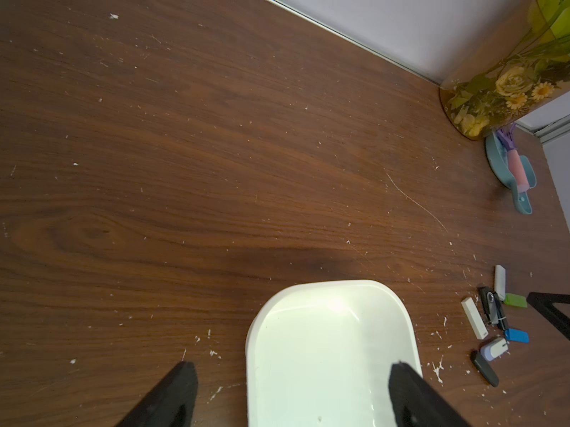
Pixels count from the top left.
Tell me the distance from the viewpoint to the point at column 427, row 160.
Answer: ~43.3 cm
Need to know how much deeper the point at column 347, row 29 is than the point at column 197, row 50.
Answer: ~11.9 cm
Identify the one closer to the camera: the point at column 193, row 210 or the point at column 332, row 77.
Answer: the point at column 193, row 210
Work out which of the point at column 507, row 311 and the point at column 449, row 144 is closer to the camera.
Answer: the point at column 507, row 311
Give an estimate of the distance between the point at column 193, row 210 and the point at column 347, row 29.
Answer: ~41.4 cm
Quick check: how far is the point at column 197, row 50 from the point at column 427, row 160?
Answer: ~40.3 cm
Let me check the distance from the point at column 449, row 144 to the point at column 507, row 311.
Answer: ~30.7 cm
